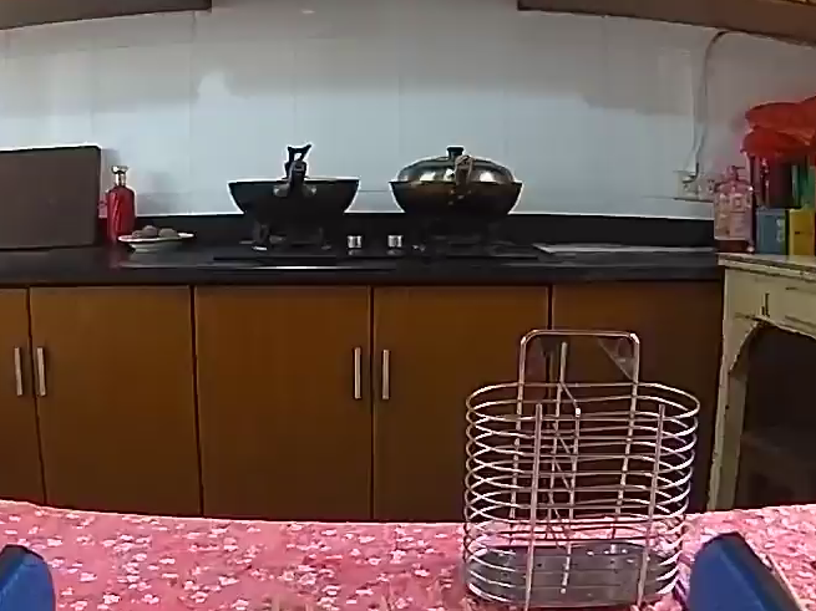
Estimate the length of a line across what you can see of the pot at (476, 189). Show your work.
Real size: about 29.7 cm
Opposite edges: (397, 179), (521, 185)
Size in pixels = sqrt((521 - 397)^2 + (185 - 179)^2) = 124 px
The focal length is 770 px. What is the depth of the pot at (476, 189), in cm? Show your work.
Depth = focal length * real size / size in pixels = 770 * 29.7 / 124 = 184.4 cm
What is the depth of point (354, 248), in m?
1.771
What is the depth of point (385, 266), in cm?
158.7
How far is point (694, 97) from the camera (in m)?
2.111
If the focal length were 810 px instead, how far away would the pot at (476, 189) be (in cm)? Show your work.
Depth = focal length * real size / size in pixels = 810 * 29.7 / 124 = 194.0 cm
